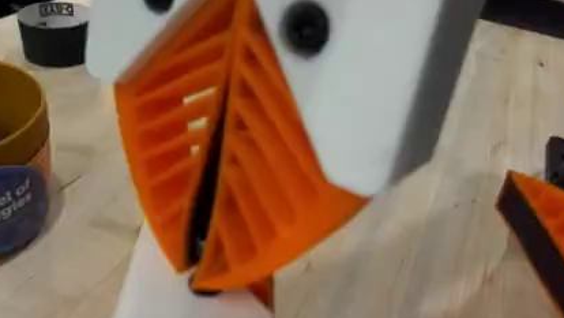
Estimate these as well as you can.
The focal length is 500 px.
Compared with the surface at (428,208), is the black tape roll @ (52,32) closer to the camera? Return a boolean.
False
